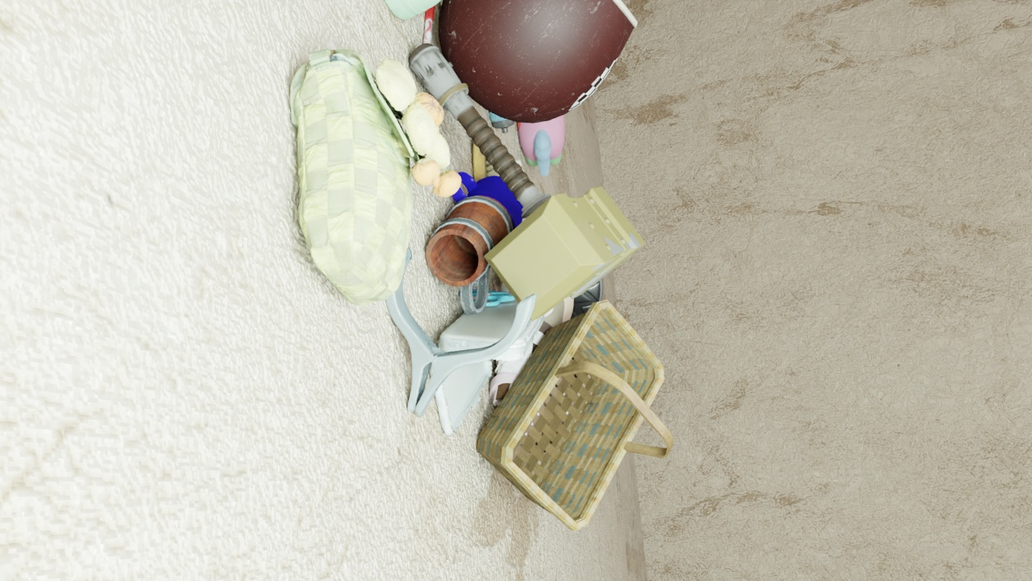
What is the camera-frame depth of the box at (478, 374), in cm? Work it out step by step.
Edge pixels: (516, 305), (435, 401)
Actual size across the line of sight ~ 14.5 cm
Size in pixels = sqrt((516 - 435)**2 + (401 - 305)**2) = 126 px
Focal length ~ 740 px
Depth = focal length * actual size / size in pixels = 740 * 14.5 / 126 = 85.2 cm
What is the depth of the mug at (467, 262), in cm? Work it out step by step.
Edge pixels: (500, 204), (464, 312)
Actual size across the line of sight ~ 13.1 cm
Size in pixels = sqrt((500 - 464)**2 + (312 - 204)**2) = 114 px
Depth = focal length * actual size / size in pixels = 740 * 13.1 / 114 = 85.0 cm
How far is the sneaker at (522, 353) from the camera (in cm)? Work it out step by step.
Edge pixels: (574, 293), (489, 397)
Actual size across the line of sight ~ 18.2 cm
Size in pixels = sqrt((574 - 489)**2 + (397 - 293)**2) = 134 px
Depth = focal length * actual size / size in pixels = 740 * 18.2 / 134 = 100.5 cm
